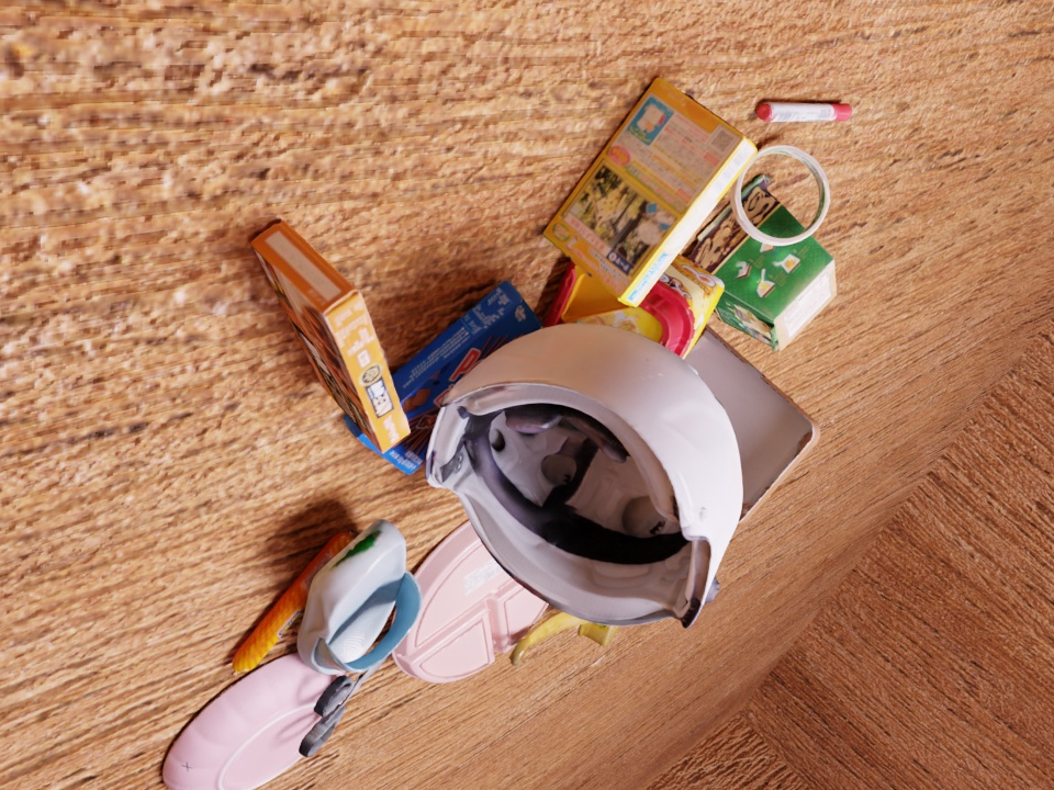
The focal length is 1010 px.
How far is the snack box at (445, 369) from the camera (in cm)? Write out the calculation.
Edges: (374, 452), (530, 307)
Real span across the line of sight ≈ 15.9 cm
Span in pixels = √((530 − 374)² + (452 − 307)²) = 213 px
Depth = focal length × real span / span in pixels = 1010 × 15.9 / 213 = 75.4 cm
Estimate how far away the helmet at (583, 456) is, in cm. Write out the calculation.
Edges: (425, 470), (743, 472)
Real span across the line of sight ≈ 23.1 cm
Span in pixels = √((743 − 425)² + (472 − 470)²) = 318 px
Depth = focal length × real span / span in pixels = 1010 × 23.1 / 318 = 73.4 cm
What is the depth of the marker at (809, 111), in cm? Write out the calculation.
Edges: (755, 111), (851, 111)
Real span across the line of sight ≈ 8.4 cm
Span in pixels = 851 − 755 = 96 px
Depth = focal length × real span / span in pixels = 1010 × 8.4 / 96 = 88.4 cm
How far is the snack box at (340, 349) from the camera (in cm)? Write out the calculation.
Edges: (281, 220), (396, 445)
Real span across the line of sight ≈ 15.2 cm
Span in pixels = √((396 − 281)² + (445 − 220)²) = 253 px
Depth = focal length × real span / span in pixels = 1010 × 15.2 / 253 = 60.7 cm
